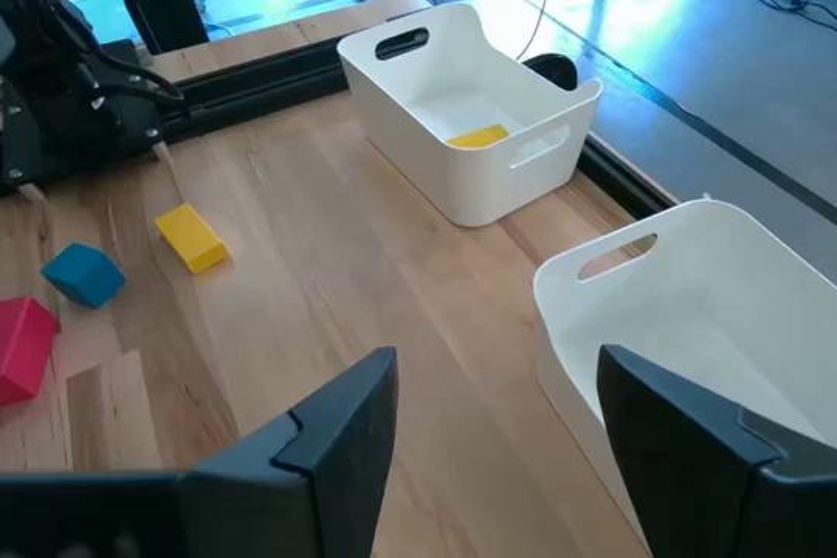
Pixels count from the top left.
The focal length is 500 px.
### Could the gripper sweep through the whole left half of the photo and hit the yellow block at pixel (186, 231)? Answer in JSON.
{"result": "yes"}

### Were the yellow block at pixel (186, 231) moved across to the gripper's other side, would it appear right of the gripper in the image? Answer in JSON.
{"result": "yes"}

